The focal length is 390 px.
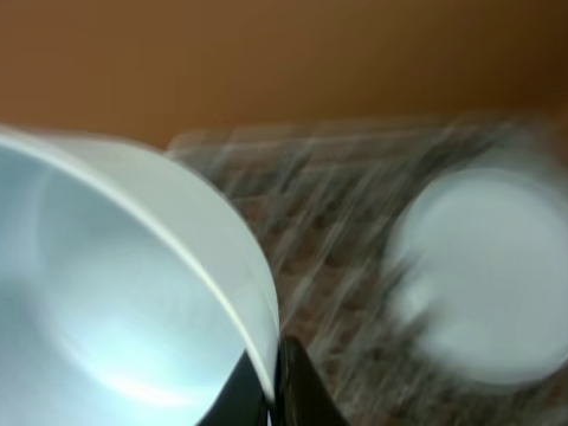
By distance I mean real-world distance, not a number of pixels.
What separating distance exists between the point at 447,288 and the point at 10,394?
37.8 centimetres

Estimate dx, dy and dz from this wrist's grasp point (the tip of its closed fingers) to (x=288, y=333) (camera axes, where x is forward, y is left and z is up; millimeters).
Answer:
(285, -7, -84)

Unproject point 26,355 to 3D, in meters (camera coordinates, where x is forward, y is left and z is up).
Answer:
(0.119, 0.082, -0.046)

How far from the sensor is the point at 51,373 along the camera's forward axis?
0.397 ft

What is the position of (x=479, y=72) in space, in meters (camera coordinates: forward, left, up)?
(0.523, -0.265, 0.190)

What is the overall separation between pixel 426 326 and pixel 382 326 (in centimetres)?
4.3

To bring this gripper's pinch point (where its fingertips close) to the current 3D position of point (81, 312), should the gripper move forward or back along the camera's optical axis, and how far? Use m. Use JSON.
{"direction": "forward", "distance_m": 0.031}

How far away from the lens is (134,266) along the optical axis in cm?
12.4

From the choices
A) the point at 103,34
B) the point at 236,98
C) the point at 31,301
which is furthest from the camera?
the point at 236,98

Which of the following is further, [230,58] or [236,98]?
[236,98]

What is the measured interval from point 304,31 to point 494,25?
236 mm

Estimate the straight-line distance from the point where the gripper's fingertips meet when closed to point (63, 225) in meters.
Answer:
0.079

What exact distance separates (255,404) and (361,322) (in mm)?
353

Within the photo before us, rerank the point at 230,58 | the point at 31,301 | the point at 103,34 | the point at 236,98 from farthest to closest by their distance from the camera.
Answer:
the point at 236,98
the point at 230,58
the point at 103,34
the point at 31,301

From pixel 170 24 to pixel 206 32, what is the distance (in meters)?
0.035

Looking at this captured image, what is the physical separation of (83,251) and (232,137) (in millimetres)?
301

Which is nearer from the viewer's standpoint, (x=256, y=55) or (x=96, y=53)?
(x=96, y=53)

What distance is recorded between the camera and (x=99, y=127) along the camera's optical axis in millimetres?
443

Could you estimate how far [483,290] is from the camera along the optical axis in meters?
0.387

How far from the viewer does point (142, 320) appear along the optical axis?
0.126 m

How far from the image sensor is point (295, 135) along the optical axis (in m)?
0.435

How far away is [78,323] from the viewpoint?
12.7cm

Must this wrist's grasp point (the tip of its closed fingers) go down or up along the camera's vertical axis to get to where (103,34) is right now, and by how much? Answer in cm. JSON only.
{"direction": "up", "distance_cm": 20.3}

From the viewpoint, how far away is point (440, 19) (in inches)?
17.05

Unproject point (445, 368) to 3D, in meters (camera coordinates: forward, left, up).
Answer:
(0.381, -0.159, -0.153)

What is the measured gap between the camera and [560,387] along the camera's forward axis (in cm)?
38.8

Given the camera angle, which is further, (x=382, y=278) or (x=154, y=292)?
(x=382, y=278)
